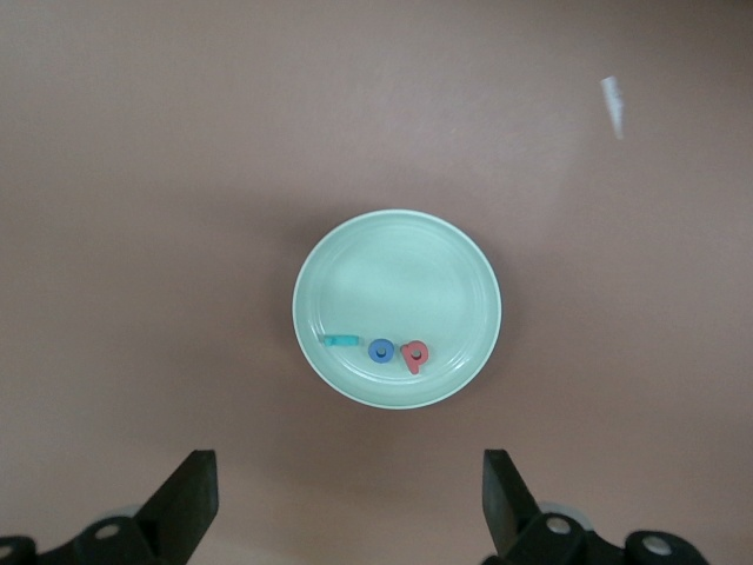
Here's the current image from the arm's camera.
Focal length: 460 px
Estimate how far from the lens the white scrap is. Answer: Around 40.1 centimeters.
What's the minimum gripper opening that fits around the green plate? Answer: Around 19.7 centimeters.
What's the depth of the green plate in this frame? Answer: Around 44.6 centimeters.
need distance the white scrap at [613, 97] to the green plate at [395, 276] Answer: Around 25.2 centimeters.
